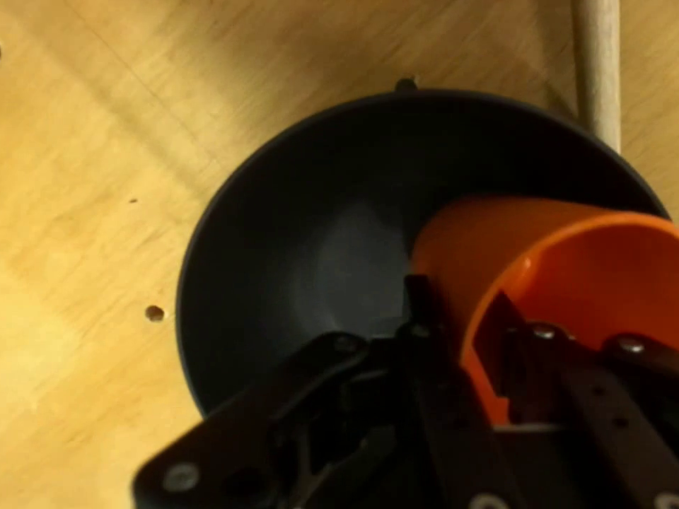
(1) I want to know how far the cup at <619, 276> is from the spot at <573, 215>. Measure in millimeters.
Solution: Roughly 62mm.
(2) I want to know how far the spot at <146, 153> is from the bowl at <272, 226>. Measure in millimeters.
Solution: Roughly 71mm.
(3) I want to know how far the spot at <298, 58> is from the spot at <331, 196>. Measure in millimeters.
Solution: Roughly 56mm.
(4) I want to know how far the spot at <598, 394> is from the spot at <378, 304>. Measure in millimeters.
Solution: Roughly 148mm.
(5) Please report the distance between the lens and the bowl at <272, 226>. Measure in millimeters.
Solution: I'd say 205mm.
